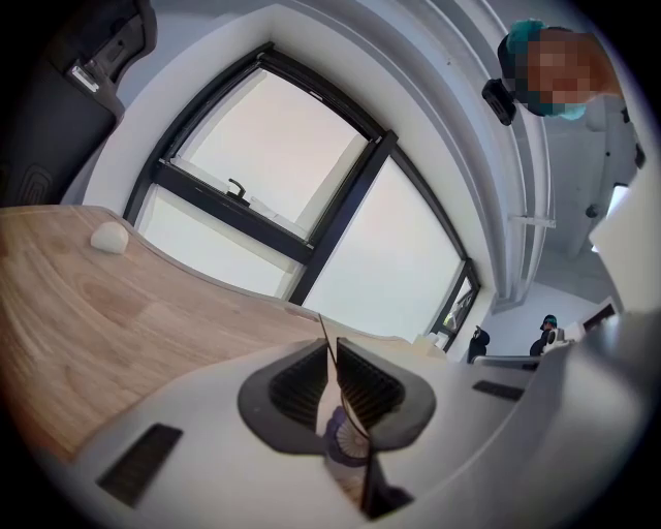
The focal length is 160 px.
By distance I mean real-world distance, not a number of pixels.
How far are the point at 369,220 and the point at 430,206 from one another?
2.062ft

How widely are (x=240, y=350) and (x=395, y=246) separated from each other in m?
1.056

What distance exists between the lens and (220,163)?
20.71 inches

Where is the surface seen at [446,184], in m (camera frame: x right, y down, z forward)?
(0.783, -0.546, 0.852)

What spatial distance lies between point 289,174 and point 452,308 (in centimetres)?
277.2

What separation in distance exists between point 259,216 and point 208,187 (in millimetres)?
254

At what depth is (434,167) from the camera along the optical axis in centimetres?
79.6

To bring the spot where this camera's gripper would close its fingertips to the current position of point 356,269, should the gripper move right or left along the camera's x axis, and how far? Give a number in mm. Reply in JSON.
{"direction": "right", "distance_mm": 147}

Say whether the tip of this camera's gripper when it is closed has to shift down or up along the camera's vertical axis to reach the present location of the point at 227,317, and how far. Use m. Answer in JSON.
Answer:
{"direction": "down", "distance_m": 0.039}

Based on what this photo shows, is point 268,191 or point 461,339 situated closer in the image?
point 268,191

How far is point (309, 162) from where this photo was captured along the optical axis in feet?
2.232

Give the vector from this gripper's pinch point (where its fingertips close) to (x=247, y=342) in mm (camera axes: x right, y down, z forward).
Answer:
(-140, 70, 102)

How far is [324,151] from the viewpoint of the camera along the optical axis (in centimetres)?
69.3

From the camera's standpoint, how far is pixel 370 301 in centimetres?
106.1

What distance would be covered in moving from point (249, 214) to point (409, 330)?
5.273 feet

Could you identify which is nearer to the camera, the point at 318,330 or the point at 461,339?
the point at 318,330

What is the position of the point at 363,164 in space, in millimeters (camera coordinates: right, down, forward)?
(164, -526, 731)

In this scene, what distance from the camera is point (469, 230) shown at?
3.616 feet

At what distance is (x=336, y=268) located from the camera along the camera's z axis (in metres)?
0.891

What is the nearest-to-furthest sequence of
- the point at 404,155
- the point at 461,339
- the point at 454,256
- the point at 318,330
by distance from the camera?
the point at 318,330, the point at 404,155, the point at 454,256, the point at 461,339

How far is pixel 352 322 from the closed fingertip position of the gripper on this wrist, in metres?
1.012

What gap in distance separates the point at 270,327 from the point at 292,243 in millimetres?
461

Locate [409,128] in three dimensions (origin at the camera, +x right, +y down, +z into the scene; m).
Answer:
(0.426, -0.746, 0.640)

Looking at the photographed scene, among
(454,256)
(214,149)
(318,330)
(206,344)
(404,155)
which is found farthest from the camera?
(454,256)

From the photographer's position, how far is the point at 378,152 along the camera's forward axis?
71.9cm

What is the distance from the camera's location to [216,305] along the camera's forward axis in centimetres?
24.0

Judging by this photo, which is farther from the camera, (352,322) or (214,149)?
(352,322)
